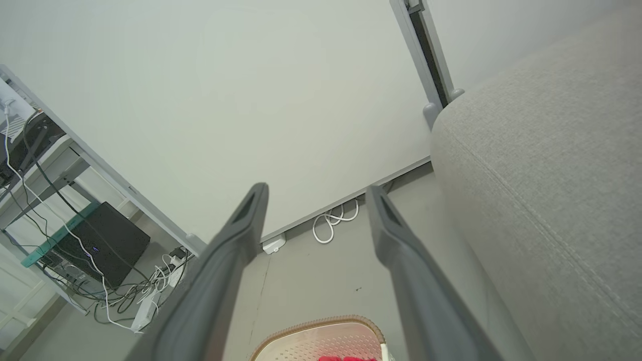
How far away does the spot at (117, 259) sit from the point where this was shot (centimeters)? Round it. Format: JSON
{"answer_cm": 170}
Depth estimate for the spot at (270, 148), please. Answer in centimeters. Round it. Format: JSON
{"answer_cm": 75}
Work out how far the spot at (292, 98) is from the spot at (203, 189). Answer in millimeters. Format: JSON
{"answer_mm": 437}
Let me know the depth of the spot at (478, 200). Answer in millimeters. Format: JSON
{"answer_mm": 299}
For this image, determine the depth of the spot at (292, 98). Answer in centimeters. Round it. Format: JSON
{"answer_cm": 67}
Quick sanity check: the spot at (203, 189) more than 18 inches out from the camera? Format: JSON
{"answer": true}
